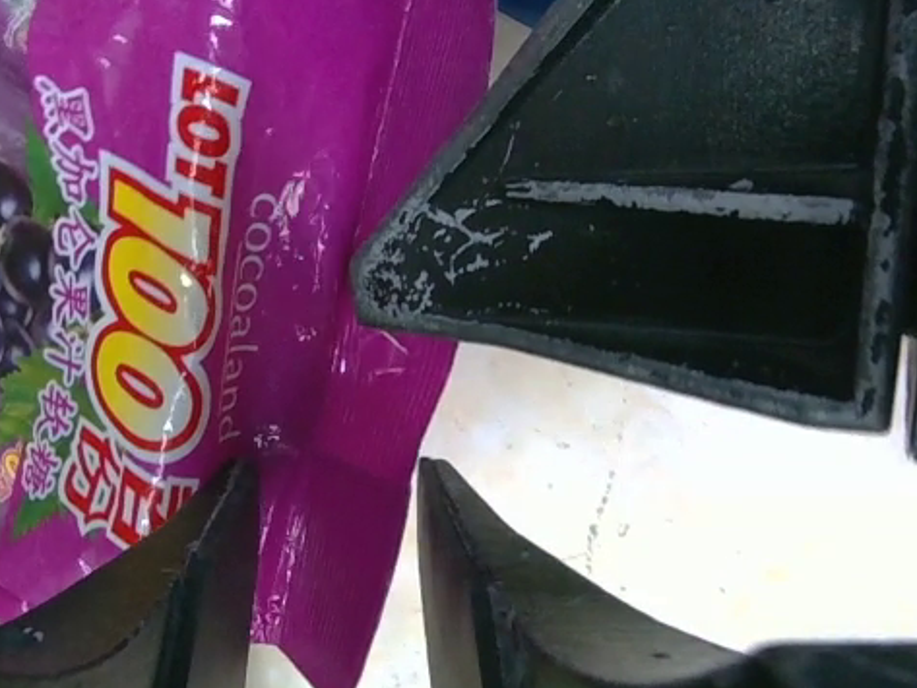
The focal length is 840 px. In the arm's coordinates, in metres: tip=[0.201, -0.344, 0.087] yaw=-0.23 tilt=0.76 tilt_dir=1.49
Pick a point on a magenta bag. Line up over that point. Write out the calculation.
Magenta bag: at (53, 140)
Going straight down, the gripper lands at: (340, 475)
Offset right in the picture ≈ -0.043 m
Offset up in the picture ≈ 0.058 m
Picture right, in the arm's axes = (cos(yaw), sin(yaw)) = (cos(-0.23), sin(-0.23)) = (0.974, -0.228)
Picture up, in the arm's axes = (-sin(yaw), cos(yaw)) = (0.228, 0.974)
Move = offset right · picture right + offset up · picture up = -0.043 · (0.974, -0.228) + 0.058 · (0.228, 0.974) = (-0.029, 0.066) m
New position = tip + move = (0.201, -0.344) + (-0.029, 0.066) = (0.172, -0.278) m
Distance to move = √((-0.029)² + 0.066²) = 0.072 m
Lined up before the move (within 0.02 m)? 0.072 ≥ 0.02, so no
